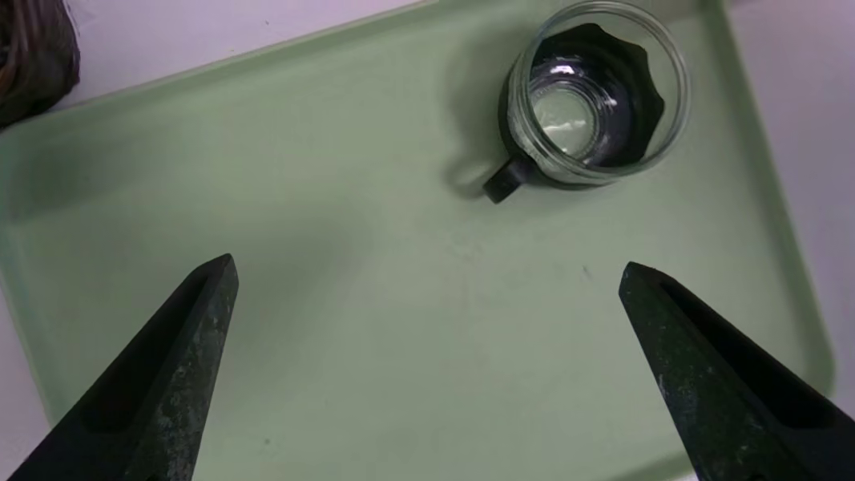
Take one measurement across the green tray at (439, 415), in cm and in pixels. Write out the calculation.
True span ≈ 39.3 cm
Edges: (43, 402), (774, 174)
Apparent span = √((774 − 43)² + (402 − 174)²) = 766 px
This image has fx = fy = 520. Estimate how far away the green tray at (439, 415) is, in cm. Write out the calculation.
Depth = focal length × true span / apparent span = 520 × 39.3 / 766 = 26.7 cm
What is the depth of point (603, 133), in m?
0.264
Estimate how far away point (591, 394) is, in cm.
26.8
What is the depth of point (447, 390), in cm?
26.2
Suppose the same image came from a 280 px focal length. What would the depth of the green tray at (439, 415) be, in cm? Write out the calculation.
Depth = focal length × true span / apparent span = 280 × 39.3 / 766 = 14.4 cm
